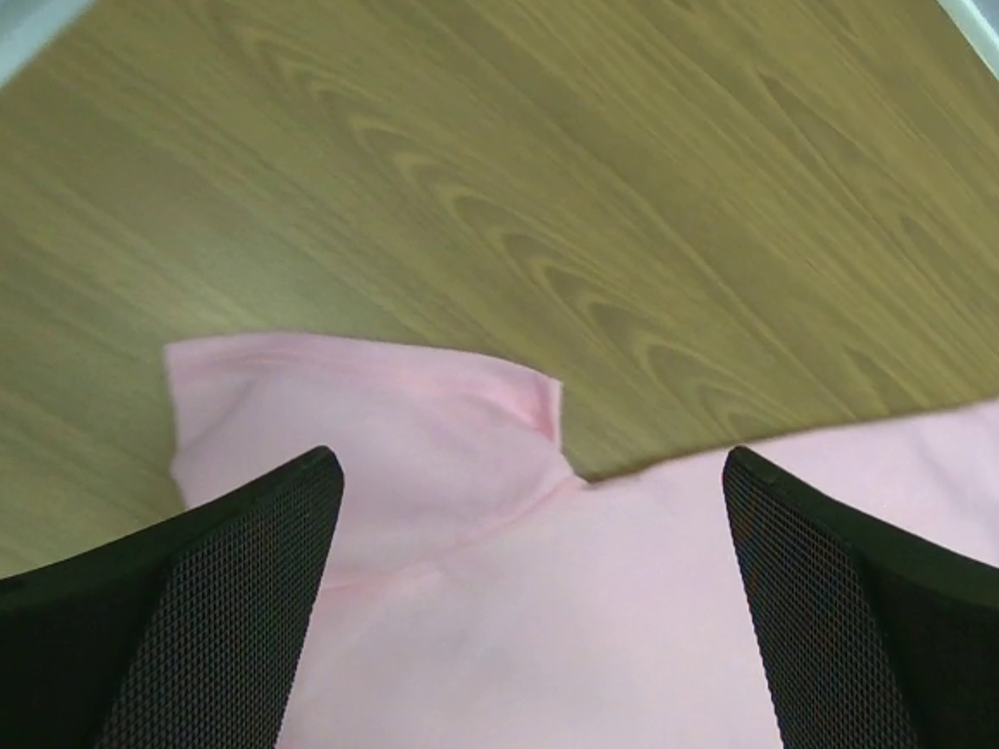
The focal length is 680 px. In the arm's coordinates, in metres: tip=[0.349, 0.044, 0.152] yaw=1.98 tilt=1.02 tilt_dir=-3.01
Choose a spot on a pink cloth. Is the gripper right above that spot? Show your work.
Pink cloth: pixel (530, 623)
Spot straight below the gripper: (402, 451)
Gap right in the image ≈ 0.057 m
Gap up in the image ≈ -0.075 m
Image right, in the arm's axes = (cos(yaw), sin(yaw)) = (cos(1.98), sin(1.98)) = (-0.398, 0.917)
Image up, in the arm's axes = (-sin(yaw), cos(yaw)) = (-0.917, -0.398)
Move = gap right · image right + gap up · image up = 0.057 · (-0.398, 0.917) + (-0.075) · (-0.917, -0.398) = (0.046, 0.082) m
Goal = tip + move = (0.349, 0.044) + (0.046, 0.082) = (0.395, 0.126) m
Distance to move = √(0.046² + 0.082²) = 0.094 m
Lined up (within 0.02 m)? 0.094 ≥ 0.02, so no
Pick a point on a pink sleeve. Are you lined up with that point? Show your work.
Pink sleeve: pixel (442, 437)
Spot straight below the gripper: (402, 451)
Gap right in the image ≈ 0.017 m
Gap up in the image ≈ 0.006 m
Image right, in the arm's axes = (cos(yaw), sin(yaw)) = (cos(1.98), sin(1.98)) = (-0.398, 0.917)
Image up, in the arm's axes = (-sin(yaw), cos(yaw)) = (-0.917, -0.398)
Move = gap right · image right + gap up · image up = 0.017 · (-0.398, 0.917) + 0.006 · (-0.917, -0.398) = (-0.012, 0.013) m
Goal = tip + move = (0.349, 0.044) + (-0.012, 0.013) = (0.337, 0.057) m
Distance to move = √((-0.012)² + 0.013²) = 0.018 m
Lined up (within 0.02 m)? 0.018 < 0.02, so yes
